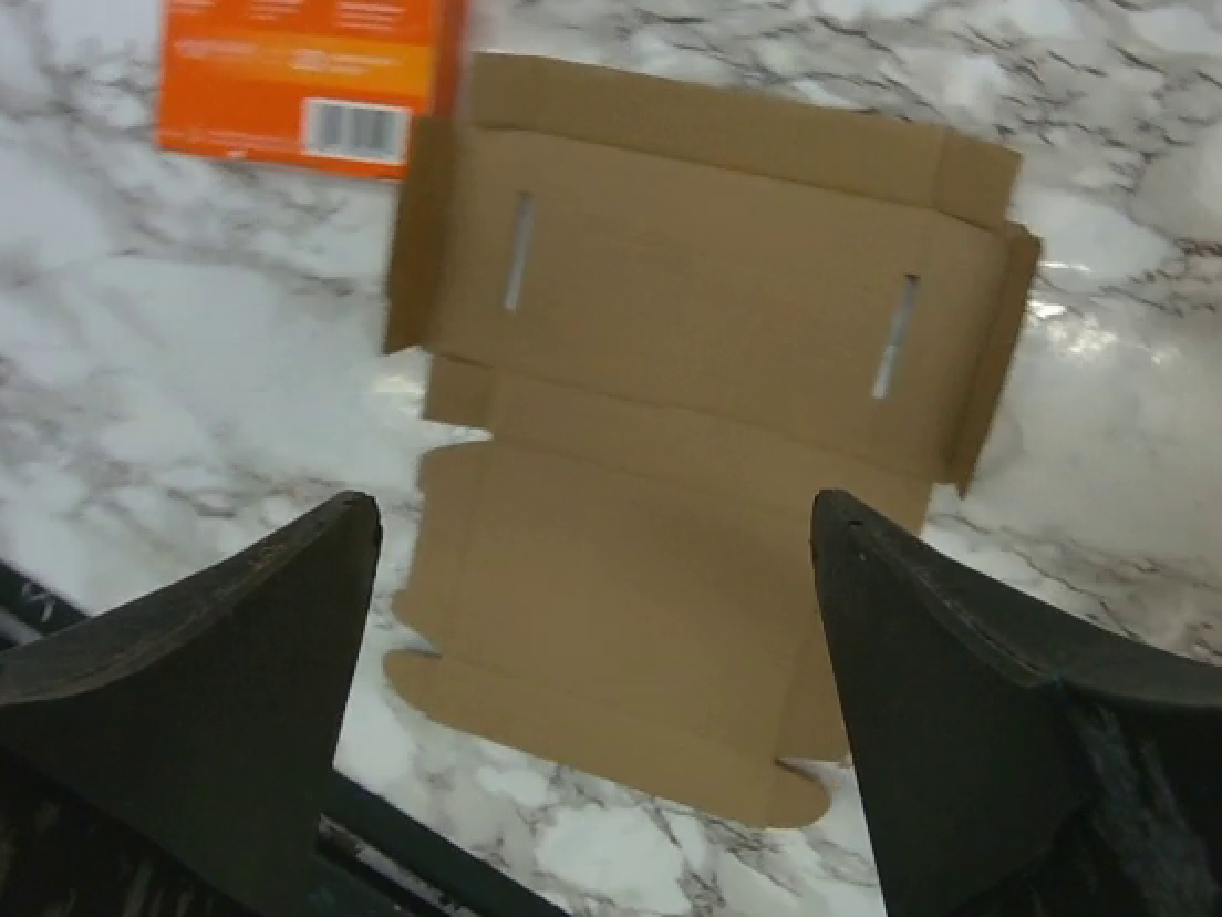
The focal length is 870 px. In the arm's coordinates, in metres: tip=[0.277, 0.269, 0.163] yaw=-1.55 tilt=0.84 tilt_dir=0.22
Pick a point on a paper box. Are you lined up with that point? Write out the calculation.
Paper box: at (687, 304)
Where the gripper would land, going straight down: (701, 430)
Error right in the image ≈ -0.003 m
Error up in the image ≈ 0.041 m
Image right, in the arm's axes = (cos(yaw), sin(yaw)) = (cos(-1.55), sin(-1.55)) = (0.021, -1.000)
Image up, in the arm's axes = (-sin(yaw), cos(yaw)) = (1.000, 0.021)
Move = error right × image right + error up × image up = -0.003 × (0.021, -1.000) + 0.041 × (1.000, 0.021) = (0.041, 0.004) m
Goal = tip + move = (0.277, 0.269) + (0.041, 0.004) = (0.318, 0.273) m
Distance to move = √(0.041² + 0.004²) = 0.041 m
Lined up (within 0.02 m)? 0.041 ≥ 0.02, so no
